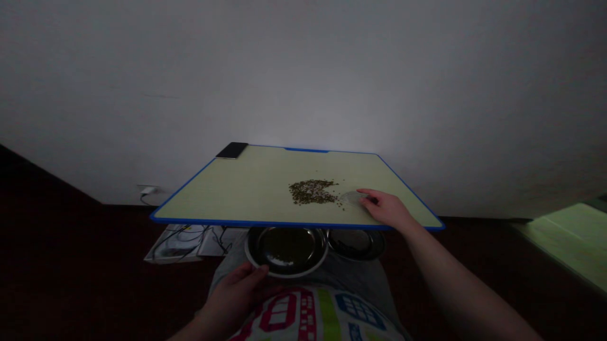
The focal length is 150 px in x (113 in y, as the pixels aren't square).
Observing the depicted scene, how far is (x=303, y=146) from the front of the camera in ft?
2.123

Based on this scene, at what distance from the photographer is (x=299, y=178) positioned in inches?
18.02

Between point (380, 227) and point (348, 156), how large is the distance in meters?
0.379

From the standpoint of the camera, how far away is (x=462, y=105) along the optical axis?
60.2cm

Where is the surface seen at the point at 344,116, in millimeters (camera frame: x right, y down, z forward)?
(158, -311, 629)

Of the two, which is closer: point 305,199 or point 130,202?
point 305,199

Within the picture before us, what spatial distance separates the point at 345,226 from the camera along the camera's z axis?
33.1 centimetres

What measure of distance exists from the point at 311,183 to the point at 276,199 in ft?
0.393

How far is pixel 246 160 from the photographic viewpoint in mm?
519

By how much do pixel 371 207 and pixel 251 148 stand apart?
497 millimetres

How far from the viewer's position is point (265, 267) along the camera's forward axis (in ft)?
0.868

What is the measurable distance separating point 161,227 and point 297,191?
1.088m

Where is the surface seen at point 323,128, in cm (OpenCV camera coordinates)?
(7.4, -24.9, 64.6)

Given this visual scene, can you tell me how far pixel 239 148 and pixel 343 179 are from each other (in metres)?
0.422

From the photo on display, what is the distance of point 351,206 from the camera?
376 mm

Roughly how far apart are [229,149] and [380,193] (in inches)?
21.07

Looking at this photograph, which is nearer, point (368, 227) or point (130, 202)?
point (368, 227)

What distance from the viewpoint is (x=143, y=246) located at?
897mm

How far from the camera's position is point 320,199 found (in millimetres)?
385

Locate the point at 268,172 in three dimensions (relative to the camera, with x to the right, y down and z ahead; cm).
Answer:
(-11.9, 0.2, 47.1)
